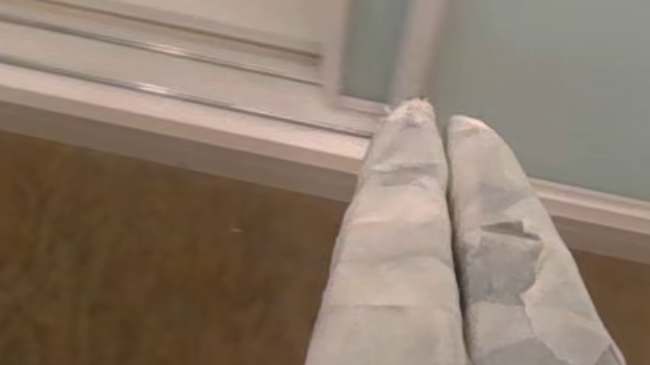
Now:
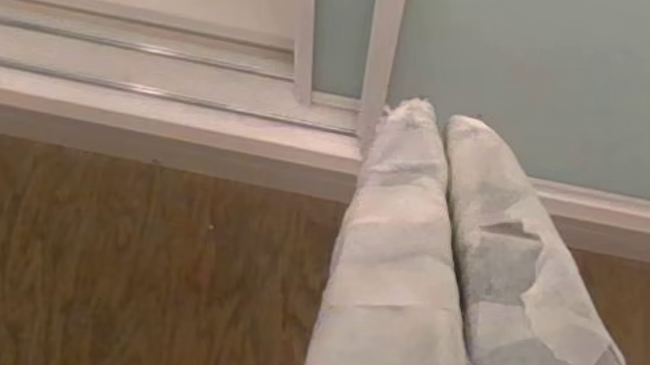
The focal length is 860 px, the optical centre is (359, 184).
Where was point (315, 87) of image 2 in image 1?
[343, 91]
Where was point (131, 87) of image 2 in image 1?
[155, 89]
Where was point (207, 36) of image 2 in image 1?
[233, 40]
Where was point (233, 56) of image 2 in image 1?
[260, 60]
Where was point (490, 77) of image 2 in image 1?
[524, 84]
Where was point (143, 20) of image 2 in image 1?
[169, 23]
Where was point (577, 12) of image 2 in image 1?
[615, 20]
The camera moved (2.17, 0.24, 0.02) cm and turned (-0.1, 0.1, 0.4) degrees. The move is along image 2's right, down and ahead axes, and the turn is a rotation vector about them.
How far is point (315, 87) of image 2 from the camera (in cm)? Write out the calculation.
Same point in image 1: (343, 91)
Lens distortion: small
Corrected for the turn = (343, 91) rotated by (0.1, -0.1, -0.4) degrees = (341, 90)
Shift in x = 341 - 315 = 26 px
Pixels from centre = 341 - 359 = -18 px
Depth = (focal length * move right - pixels from centre * move ahead) / shift = (860 * 2.17 - (-18) * 0.02) / 26 = (1866.2 - (-0.36)) / 26 = 1866.56 / 26 = 71.8 cm
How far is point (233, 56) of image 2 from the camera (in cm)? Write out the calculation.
Same point in image 1: (260, 60)
Lens distortion: small
Corrected for the turn = (260, 60) rotated by (0.1, -0.1, -0.4) degrees = (258, 59)
Shift in x = 258 - 233 = 25 px
Pixels from centre = 258 - 359 = -101 px
Depth = (focal length * move right - pixels from centre * move ahead) / shift = (860 * 2.17 - (-101) * 0.02) / 25 = (1866.2 - (-2.02)) / 25 = 1868.22 / 25 = 74.7 cm
